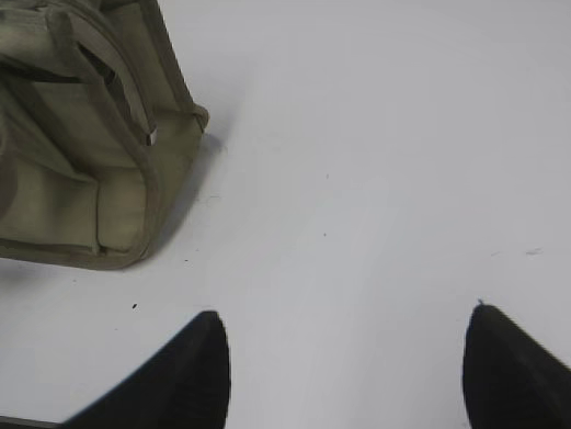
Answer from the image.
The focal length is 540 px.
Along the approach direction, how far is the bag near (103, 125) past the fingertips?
Around 8.7 in

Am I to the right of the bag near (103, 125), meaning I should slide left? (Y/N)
Y

